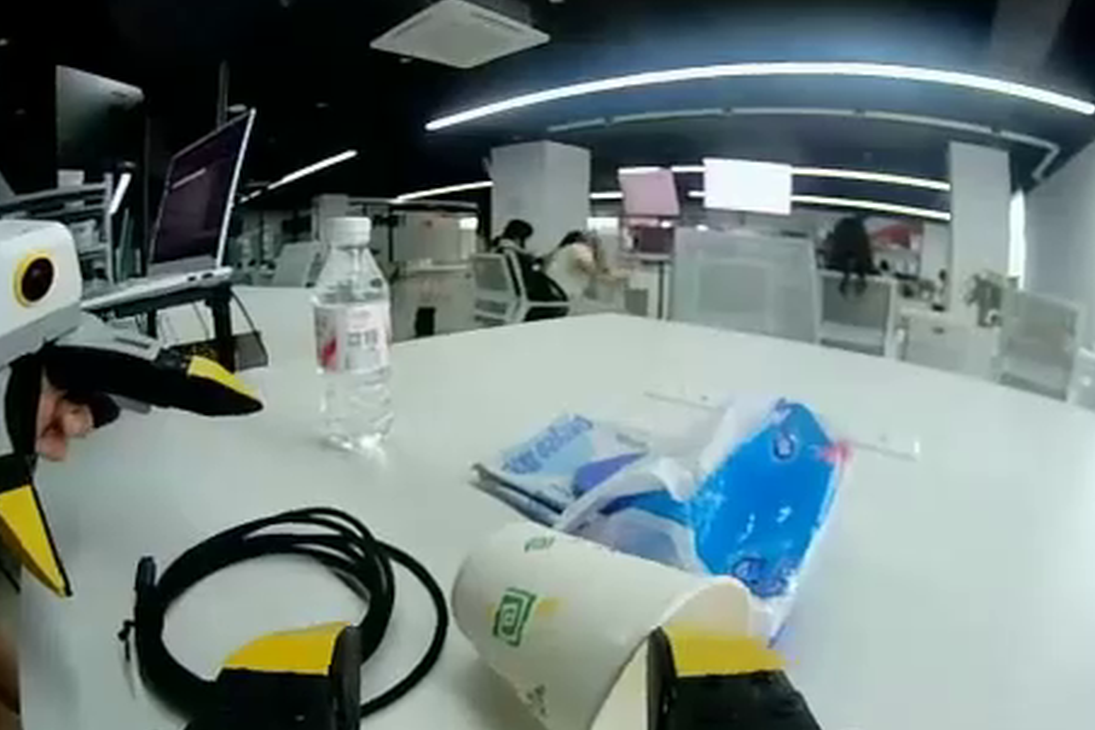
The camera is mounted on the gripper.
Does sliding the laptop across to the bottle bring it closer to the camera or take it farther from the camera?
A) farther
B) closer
B

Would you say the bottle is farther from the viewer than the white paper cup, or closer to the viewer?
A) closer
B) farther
B

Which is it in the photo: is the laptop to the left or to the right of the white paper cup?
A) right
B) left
B

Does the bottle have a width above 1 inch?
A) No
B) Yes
B

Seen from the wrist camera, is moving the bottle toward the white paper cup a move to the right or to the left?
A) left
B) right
B

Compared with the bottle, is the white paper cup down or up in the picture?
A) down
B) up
A

